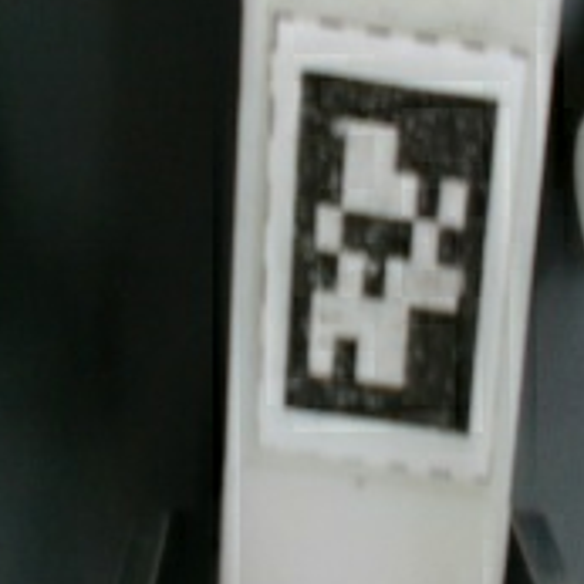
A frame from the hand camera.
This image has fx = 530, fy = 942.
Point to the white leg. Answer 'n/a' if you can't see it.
(389,96)

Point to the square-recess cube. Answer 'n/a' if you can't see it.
n/a

